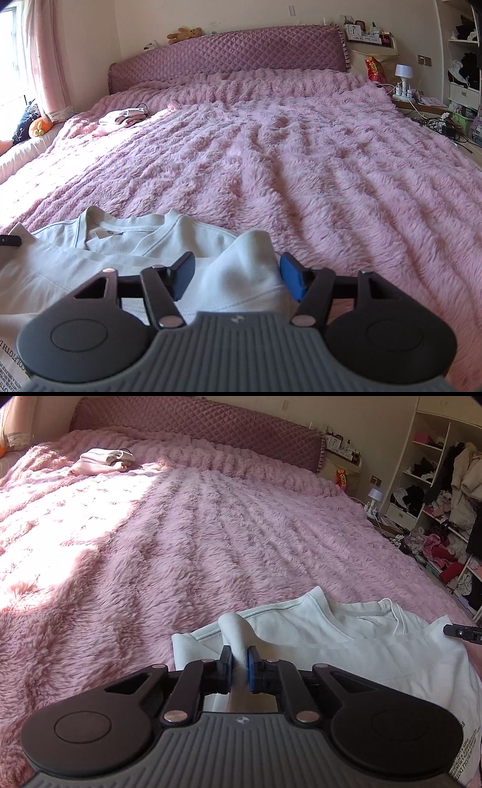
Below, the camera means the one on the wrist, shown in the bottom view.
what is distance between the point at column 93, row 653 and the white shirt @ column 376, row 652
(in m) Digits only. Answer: 0.286
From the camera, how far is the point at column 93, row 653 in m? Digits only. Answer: 0.143
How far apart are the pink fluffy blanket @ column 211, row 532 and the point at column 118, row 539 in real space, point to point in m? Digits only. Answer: 0.162
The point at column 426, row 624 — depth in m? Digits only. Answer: 0.317
